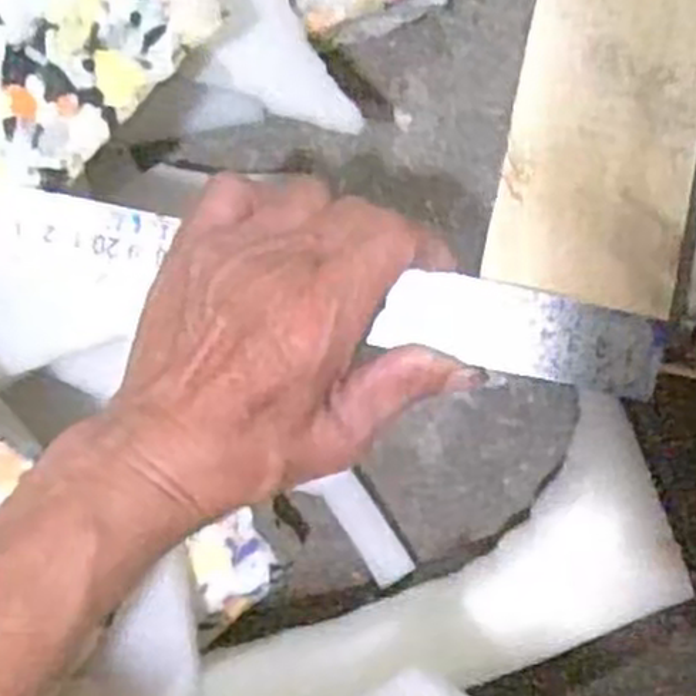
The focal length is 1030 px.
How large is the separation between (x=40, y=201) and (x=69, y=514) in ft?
0.387

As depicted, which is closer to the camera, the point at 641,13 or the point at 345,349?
the point at 345,349

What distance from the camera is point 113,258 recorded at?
1.236 ft

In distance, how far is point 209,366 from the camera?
1.099 ft

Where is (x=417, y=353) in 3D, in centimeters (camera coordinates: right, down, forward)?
(2.4, 0.2, 35.6)

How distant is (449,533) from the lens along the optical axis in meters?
0.469

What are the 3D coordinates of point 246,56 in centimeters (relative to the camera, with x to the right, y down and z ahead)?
(-4.1, -11.9, 42.3)

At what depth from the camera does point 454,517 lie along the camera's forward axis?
46.9 centimetres

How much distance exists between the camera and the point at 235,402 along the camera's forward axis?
33.2 cm

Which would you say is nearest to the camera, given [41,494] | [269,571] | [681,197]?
[41,494]

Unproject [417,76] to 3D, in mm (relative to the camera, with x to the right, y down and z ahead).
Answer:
(32, -124, 472)

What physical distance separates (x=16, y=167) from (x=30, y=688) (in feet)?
0.585

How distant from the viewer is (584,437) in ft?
1.427

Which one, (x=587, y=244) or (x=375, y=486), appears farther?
(x=375, y=486)

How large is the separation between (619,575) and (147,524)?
0.197 metres

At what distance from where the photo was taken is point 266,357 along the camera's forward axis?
1.068 ft

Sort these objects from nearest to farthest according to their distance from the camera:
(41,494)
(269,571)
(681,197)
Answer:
1. (41,494)
2. (681,197)
3. (269,571)

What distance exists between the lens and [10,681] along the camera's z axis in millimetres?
292

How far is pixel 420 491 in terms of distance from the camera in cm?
47.0

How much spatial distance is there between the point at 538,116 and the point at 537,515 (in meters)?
0.168

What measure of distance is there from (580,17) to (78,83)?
18.5 cm

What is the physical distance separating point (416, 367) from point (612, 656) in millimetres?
192

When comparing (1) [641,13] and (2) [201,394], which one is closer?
(2) [201,394]
